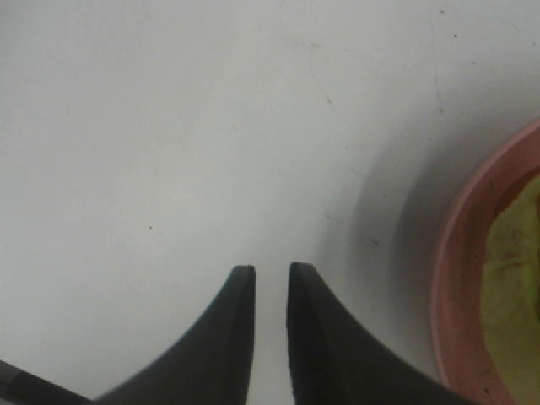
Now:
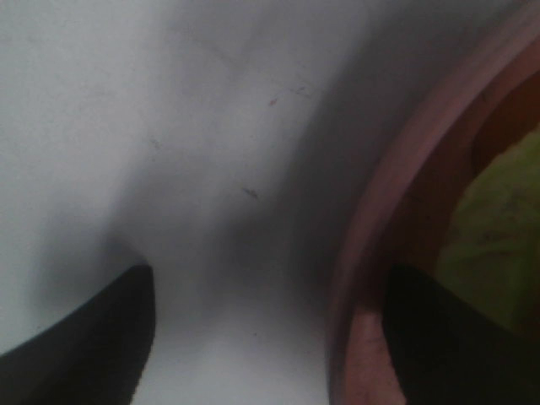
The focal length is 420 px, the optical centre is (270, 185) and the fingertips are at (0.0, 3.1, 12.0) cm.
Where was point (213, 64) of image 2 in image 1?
[356, 178]
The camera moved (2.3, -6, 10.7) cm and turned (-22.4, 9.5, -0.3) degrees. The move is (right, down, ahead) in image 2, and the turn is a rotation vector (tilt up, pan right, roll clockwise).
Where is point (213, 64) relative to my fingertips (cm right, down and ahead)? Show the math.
Same point in image 1: (356, 178)
Lens distortion: small
With the camera's turn undone = (356, 178) rotated by (22.4, -9.5, 0.3) degrees = (289, 6)
Shift in x = 289 - 213 = 76 px
Pixels from centre = 289 - 270 = 19 px
Depth = (focal length · move right - pixels from centre · move ahead) / shift = (420 · 2.3 - 19 · 10.7) / 76 = (966 - 203.3) / 76 = 762.7 / 76 = 10.0 cm
Right of the camera = (x - centre x) · depth / focal length = (213 - 270) · 10.0 / 420 = -1.4 cm
Down from the camera = (y - centre y) · depth / focal length = (64 - 185) · 10.0 / 420 = -2.9 cm
From the fingertips = (right, down, depth) - fingertips = (-1.4, -2.9, 10.0) - (0.0, 3.1, 12.0) = (-1.4, -6.0, -2.0) cm
Would closing now pinch that exact spot? no
